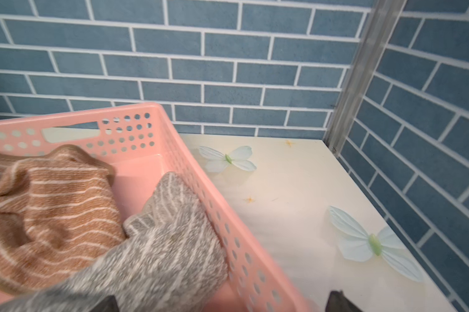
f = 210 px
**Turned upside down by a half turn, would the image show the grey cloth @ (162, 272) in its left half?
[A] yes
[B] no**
[B] no

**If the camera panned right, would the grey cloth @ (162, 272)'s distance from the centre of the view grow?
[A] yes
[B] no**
[A] yes

